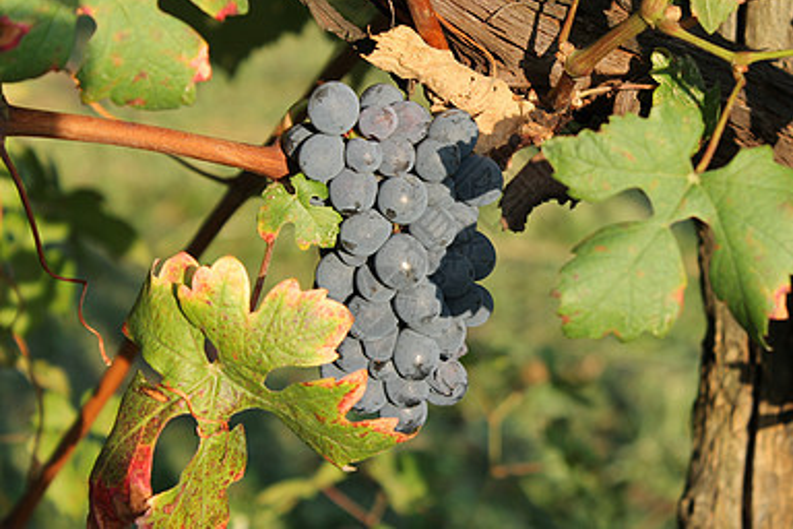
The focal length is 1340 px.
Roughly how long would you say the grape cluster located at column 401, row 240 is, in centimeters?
Approximately 9.3cm.
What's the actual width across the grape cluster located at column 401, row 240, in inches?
I'd say 1.8in.
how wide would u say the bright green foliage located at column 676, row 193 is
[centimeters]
About 7.2cm, judging by the image.
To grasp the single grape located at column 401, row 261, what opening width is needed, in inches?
Something like 0.5in.
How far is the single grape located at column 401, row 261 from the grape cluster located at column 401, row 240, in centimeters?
Around 0.6cm, point to point.
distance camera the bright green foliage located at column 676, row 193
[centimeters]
I'd estimate 35.4cm.
